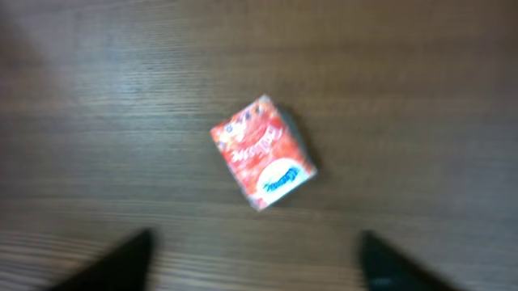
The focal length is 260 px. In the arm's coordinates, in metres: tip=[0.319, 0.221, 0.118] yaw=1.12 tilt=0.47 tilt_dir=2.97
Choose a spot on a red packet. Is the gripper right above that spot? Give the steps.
Red packet: at (269, 162)
Where the gripper would land: (276, 193)
Offset right in the image ≈ -0.006 m
Offset up in the image ≈ 0.023 m
Image right, in the arm's axes = (cos(yaw), sin(yaw)) = (cos(1.12), sin(1.12)) = (0.436, 0.900)
Image up, in the arm's axes = (-sin(yaw), cos(yaw)) = (-0.900, 0.436)
Move = offset right · image right + offset up · image up = -0.006 · (0.436, 0.900) + 0.023 · (-0.900, 0.436) = (-0.023, 0.005) m
New position = tip + move = (0.319, 0.221) + (-0.023, 0.005) = (0.296, 0.226) m
Distance to move = √((-0.023)² + 0.005²) = 0.024 m
Lined up (within 0.02 m)? 0.024 ≥ 0.02, so no
